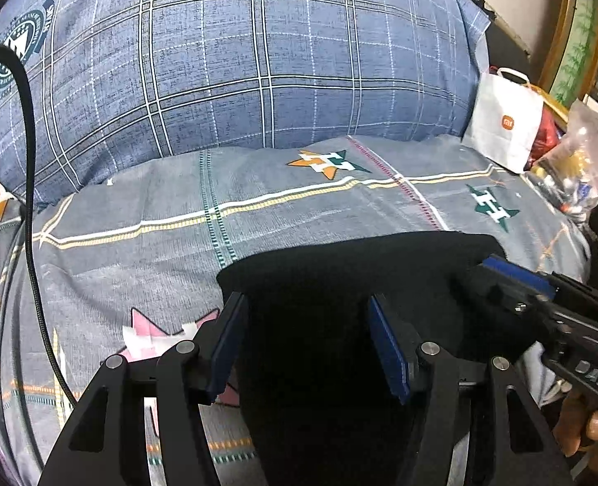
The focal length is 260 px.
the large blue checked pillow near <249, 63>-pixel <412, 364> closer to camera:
pixel <412, 364>
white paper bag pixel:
<505, 125>
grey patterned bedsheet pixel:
<145, 257>
